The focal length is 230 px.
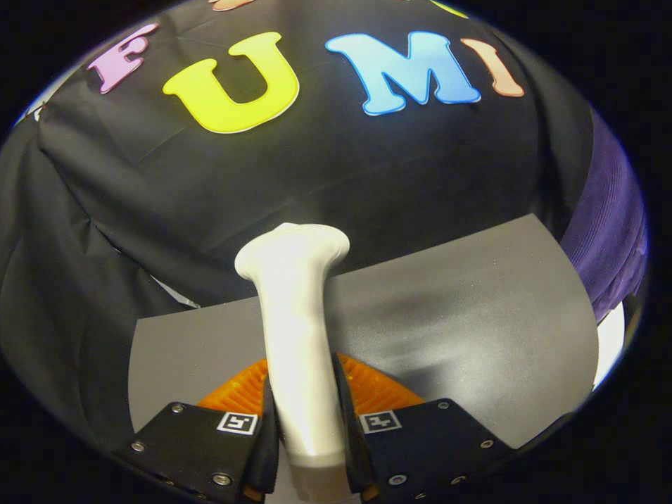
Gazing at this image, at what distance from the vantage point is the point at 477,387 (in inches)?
4.35

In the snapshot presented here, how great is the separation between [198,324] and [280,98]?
53.3 centimetres

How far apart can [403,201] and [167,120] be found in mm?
690

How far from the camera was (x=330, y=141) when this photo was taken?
49.9 centimetres

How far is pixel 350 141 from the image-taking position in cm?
50.5

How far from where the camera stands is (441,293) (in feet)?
0.552

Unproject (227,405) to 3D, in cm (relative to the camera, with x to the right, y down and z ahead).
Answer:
(-4.7, 8.2, 7.5)

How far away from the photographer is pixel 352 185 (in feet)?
1.936

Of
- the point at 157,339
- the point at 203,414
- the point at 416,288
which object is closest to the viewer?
the point at 203,414

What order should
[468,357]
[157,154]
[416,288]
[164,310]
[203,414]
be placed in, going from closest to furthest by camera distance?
[203,414], [468,357], [416,288], [157,154], [164,310]

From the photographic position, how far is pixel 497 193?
2.129ft

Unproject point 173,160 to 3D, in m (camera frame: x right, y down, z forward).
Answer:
(-0.396, -0.272, 0.430)

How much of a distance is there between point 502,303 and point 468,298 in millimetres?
31

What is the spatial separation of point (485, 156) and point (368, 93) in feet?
1.358

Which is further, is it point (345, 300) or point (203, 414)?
point (345, 300)

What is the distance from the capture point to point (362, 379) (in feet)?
0.350

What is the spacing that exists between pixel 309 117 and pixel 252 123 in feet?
0.430

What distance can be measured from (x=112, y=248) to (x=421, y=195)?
3.185 feet

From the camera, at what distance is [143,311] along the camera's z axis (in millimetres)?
518

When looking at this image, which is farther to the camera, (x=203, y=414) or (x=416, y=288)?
(x=416, y=288)

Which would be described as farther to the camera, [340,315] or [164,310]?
[164,310]

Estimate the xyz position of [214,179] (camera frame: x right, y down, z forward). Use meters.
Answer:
(-0.299, -0.217, 0.500)

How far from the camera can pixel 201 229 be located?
22.82 inches
